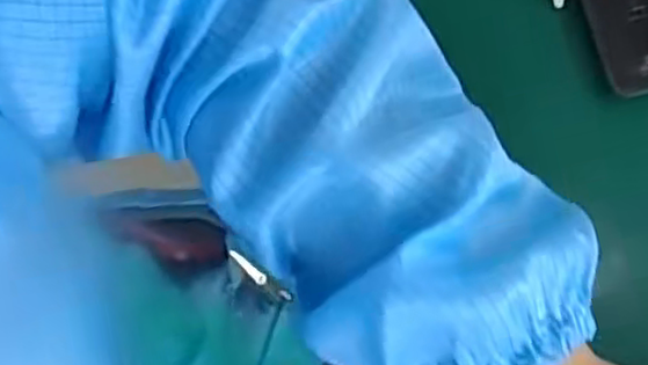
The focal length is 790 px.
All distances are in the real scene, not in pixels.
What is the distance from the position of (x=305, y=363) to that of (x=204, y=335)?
5.7cm

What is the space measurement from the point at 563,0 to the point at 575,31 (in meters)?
0.015

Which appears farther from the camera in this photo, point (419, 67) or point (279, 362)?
point (279, 362)

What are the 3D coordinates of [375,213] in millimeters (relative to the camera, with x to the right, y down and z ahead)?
(18, 11, 265)

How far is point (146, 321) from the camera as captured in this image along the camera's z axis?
1.349 feet

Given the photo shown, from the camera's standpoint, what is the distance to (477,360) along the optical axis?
25.0 centimetres

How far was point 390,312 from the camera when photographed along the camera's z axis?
0.807ft

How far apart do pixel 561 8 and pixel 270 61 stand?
0.496 feet

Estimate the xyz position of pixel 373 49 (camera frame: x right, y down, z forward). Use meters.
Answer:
(0.018, -0.047, 0.280)

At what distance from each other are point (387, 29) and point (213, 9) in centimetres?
6.2

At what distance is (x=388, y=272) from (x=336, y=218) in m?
0.039

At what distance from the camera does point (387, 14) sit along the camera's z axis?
0.284 m

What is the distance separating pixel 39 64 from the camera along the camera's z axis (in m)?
0.258

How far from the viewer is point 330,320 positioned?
0.906 feet

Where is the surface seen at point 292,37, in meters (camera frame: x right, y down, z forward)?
(-0.010, -0.049, 0.270)

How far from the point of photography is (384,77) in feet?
0.931

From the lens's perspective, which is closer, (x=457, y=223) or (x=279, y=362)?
(x=457, y=223)

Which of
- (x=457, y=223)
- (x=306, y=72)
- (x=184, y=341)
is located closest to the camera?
(x=457, y=223)

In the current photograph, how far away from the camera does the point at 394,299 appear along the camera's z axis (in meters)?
0.243

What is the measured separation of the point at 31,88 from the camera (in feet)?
0.858

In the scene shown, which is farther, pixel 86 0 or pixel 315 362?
pixel 315 362

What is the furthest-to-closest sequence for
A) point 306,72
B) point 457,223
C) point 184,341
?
1. point 184,341
2. point 306,72
3. point 457,223

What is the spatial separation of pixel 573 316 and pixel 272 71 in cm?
13.2
